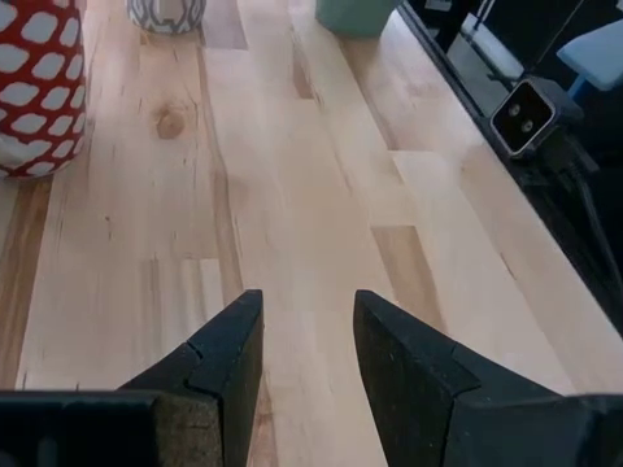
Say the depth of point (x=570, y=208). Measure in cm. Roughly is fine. 30 cm
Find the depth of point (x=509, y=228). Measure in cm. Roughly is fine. 29 cm
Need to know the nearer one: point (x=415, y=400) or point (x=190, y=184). point (x=415, y=400)
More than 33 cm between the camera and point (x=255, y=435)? no
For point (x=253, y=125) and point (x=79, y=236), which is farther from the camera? point (x=253, y=125)
